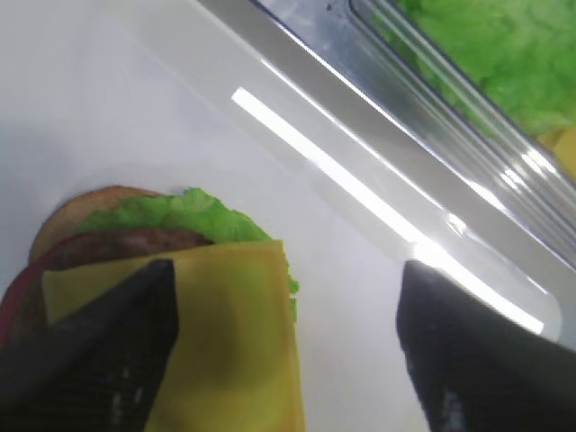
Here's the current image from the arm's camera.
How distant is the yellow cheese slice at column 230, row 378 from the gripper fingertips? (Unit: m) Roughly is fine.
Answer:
About 0.07 metres straight-line.
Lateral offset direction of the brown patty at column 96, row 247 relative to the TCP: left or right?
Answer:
Pretty sure it's left.
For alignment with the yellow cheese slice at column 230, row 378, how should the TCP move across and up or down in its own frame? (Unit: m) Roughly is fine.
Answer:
Move 0.02 metres left and 0.06 metres down.
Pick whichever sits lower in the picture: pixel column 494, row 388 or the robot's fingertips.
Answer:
Pixel column 494, row 388 is lower in the picture.
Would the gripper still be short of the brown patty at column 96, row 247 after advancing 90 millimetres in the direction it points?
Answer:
nope
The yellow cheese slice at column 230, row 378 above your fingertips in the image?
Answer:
Nope.
